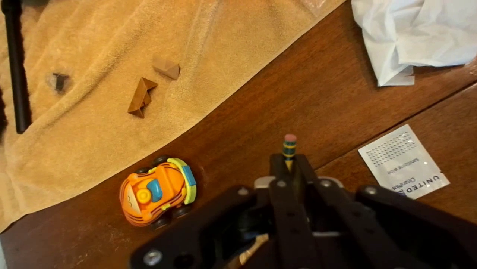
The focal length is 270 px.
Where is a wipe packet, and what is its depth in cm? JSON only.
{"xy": [404, 163], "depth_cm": 32.3}
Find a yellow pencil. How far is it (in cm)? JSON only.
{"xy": [288, 149], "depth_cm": 16.5}
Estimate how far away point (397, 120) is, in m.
0.33
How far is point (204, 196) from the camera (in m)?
0.42
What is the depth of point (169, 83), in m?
0.45
